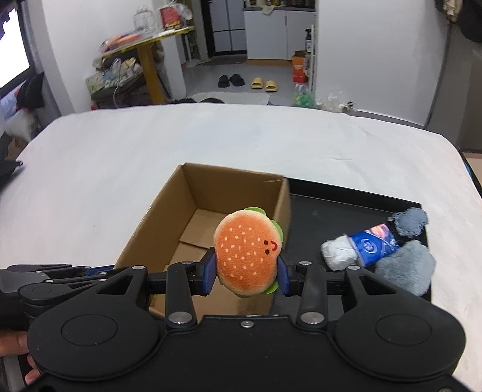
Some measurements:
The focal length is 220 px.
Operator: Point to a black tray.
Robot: (331, 207)
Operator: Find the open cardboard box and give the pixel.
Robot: (211, 192)
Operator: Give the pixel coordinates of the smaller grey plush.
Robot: (411, 221)
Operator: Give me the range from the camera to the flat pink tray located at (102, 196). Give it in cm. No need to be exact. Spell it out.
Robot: no flat pink tray visible
